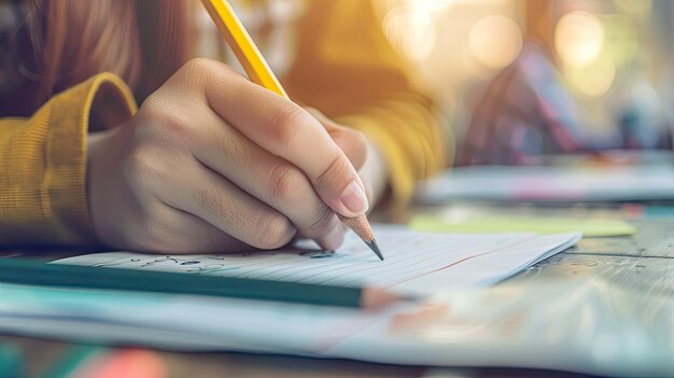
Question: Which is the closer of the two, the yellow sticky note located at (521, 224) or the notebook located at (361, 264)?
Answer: The notebook.

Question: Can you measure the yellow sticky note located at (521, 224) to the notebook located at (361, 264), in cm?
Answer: Roughly 15.8 cm.

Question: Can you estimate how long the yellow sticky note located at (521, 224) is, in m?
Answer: Roughly 0.101 m.

